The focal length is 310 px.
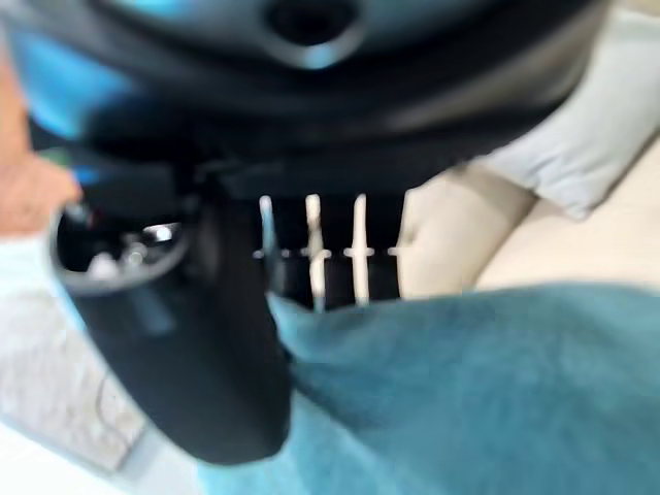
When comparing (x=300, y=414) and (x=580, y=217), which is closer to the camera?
(x=300, y=414)

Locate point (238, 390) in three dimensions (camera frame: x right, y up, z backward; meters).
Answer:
(-0.023, -0.033, -0.078)

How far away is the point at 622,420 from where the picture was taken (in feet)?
0.268

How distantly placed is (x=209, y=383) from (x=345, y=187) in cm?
5.6

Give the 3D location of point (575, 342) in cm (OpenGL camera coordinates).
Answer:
(7.6, -2.6, -9.5)

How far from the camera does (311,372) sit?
3.92 inches

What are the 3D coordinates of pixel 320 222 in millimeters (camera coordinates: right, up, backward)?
(-3, 13, -113)

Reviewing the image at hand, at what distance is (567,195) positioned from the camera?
0.638 metres

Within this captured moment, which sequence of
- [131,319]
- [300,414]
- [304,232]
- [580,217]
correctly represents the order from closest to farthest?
[131,319] < [300,414] < [304,232] < [580,217]

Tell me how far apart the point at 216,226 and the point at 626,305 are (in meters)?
0.118

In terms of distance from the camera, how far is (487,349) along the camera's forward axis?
95 millimetres

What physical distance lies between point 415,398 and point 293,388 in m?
0.037

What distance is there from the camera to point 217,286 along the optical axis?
0.214ft

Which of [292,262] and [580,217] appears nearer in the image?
[292,262]

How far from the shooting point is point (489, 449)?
0.298 ft

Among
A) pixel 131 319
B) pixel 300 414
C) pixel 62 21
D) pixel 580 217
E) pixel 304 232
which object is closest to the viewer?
pixel 62 21

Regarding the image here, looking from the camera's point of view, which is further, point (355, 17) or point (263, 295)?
point (263, 295)

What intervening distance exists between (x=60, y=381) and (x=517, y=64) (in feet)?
2.836

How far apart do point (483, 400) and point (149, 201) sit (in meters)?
0.104

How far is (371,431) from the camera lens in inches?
3.63

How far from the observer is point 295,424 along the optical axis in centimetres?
9.4

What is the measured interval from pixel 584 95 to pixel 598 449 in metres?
0.891

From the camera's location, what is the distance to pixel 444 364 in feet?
0.314
